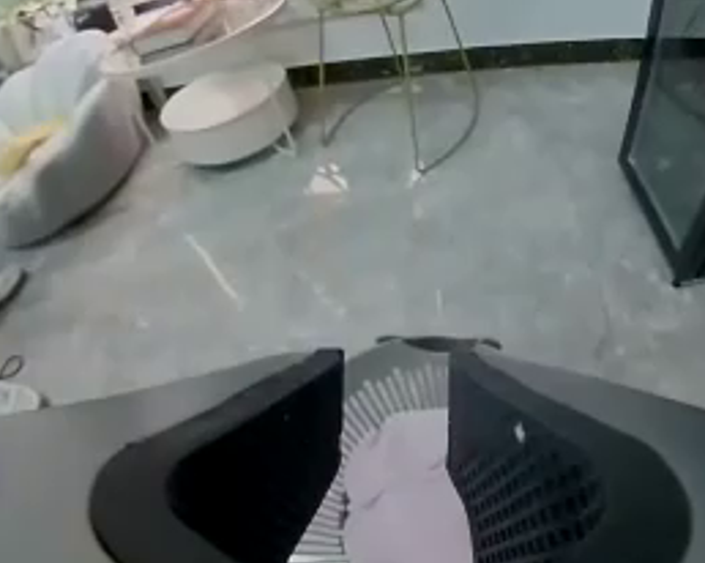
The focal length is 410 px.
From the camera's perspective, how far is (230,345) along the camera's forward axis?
901 millimetres

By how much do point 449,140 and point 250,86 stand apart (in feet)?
2.182

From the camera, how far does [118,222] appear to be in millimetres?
1235

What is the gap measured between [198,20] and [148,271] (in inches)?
27.63

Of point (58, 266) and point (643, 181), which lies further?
point (58, 266)

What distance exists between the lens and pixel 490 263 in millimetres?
856

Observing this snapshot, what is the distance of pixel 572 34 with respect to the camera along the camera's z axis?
1131 millimetres

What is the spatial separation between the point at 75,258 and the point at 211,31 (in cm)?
80.8

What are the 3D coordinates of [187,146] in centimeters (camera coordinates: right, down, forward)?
(-52.2, -39.5, 119.7)

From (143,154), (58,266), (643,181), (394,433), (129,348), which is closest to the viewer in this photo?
(394,433)

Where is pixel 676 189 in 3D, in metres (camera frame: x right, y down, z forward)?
(0.622, -0.139, 0.651)

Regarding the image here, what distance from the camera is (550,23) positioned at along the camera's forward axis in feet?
3.665

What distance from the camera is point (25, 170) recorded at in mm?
1136

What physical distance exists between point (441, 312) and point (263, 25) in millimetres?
840

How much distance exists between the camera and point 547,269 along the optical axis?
0.811m

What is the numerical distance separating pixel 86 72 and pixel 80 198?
461 millimetres

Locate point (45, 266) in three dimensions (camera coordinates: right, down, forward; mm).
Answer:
(-973, 6, 1194)

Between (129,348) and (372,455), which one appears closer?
(372,455)

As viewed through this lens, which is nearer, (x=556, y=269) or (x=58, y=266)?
(x=556, y=269)

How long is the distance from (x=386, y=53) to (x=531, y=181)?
0.758 meters

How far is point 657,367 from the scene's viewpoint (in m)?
0.644

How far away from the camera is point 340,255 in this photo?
967 mm

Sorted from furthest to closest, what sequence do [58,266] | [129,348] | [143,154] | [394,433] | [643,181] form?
1. [143,154]
2. [58,266]
3. [129,348]
4. [643,181]
5. [394,433]
